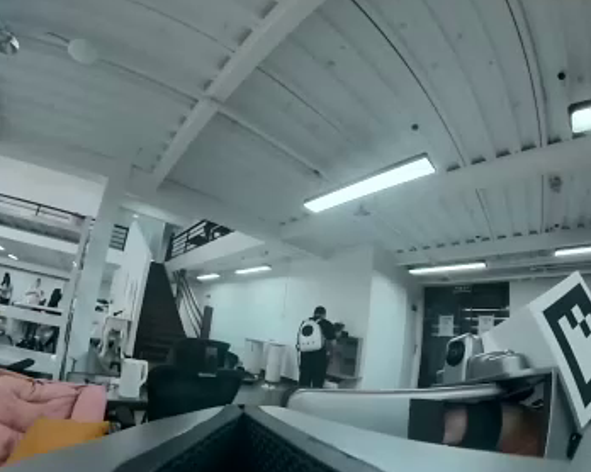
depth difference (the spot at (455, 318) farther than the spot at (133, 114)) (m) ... 3.1
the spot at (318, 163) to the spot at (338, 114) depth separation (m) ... 0.6
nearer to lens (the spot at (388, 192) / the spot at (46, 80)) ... spot at (46, 80)
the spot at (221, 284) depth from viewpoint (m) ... 6.3
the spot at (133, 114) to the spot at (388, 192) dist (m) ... 2.7
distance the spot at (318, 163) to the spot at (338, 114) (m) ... 0.7
